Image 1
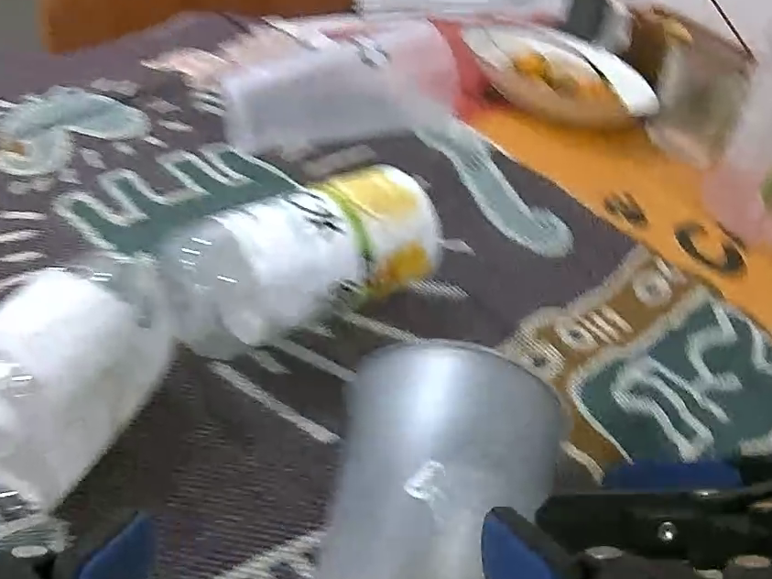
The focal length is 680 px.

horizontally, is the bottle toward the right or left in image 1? left
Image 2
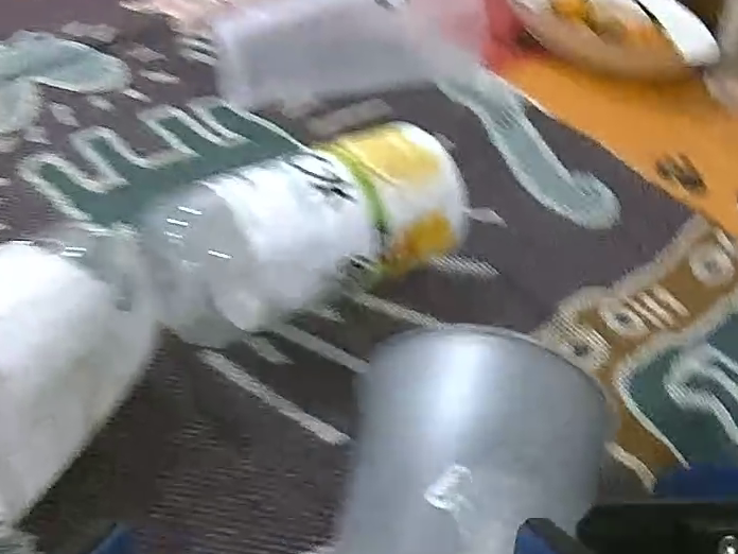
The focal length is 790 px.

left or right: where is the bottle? left
